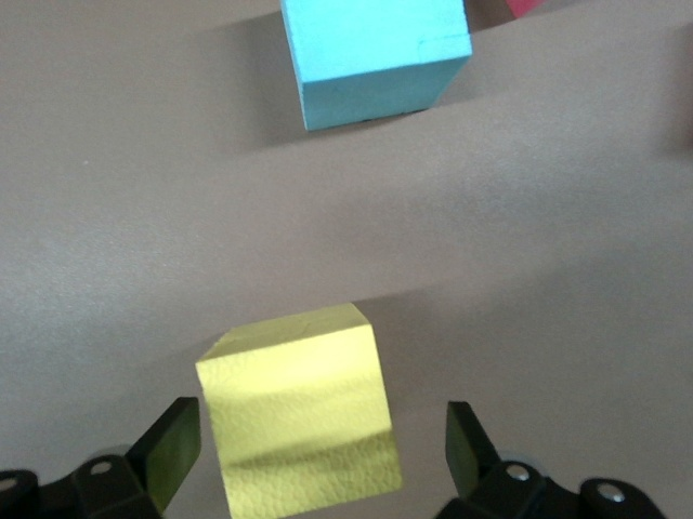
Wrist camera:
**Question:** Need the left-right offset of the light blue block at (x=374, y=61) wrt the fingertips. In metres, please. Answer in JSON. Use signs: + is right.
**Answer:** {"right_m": 0.019}

